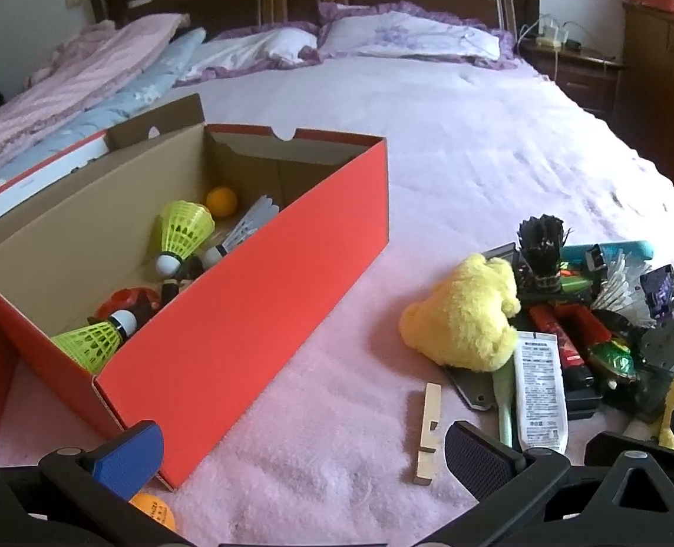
How far is point <56, 224> away from point <444, 287> in millimetres? Roughly is fine.
360 mm
does the camera sit more than 100 mm from point <444, 287>
yep
What's the distance to point <197, 228> from the camera position in millimetres? Roughly is fine.
464 mm
Is it the case that point <284, 427> is closer to the camera than point <56, 224>?
yep
